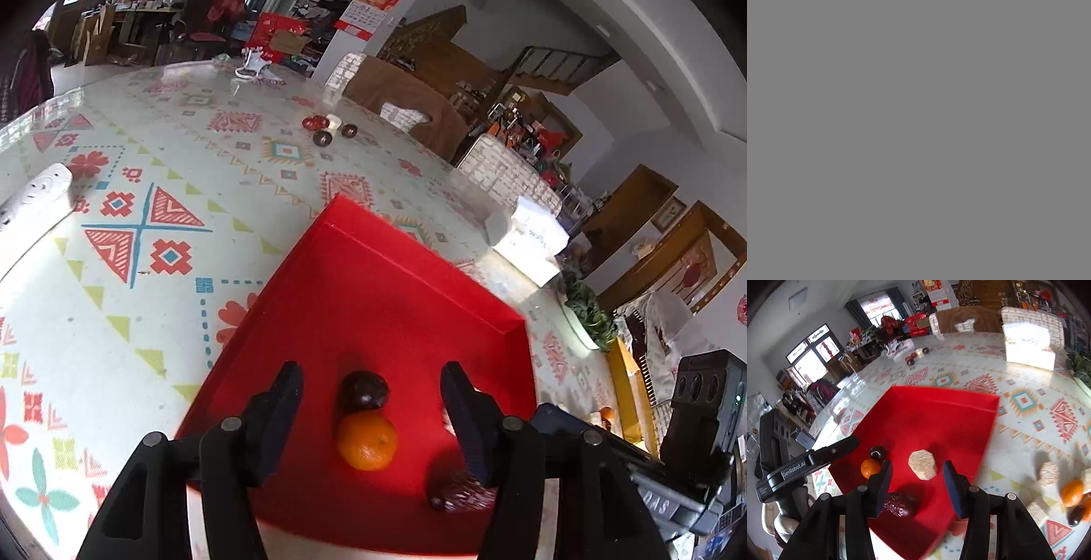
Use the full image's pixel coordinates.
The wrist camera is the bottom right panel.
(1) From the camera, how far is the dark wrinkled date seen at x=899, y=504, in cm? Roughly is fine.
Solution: Around 13 centimetres.
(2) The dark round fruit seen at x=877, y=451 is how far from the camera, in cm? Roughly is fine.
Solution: Around 20 centimetres.
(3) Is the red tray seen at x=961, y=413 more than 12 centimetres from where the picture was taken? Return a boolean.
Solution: True
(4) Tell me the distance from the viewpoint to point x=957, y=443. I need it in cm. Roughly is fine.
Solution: Around 18 centimetres.
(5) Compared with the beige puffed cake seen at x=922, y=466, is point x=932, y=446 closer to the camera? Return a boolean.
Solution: False
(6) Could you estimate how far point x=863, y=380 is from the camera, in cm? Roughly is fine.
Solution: Around 54 centimetres.
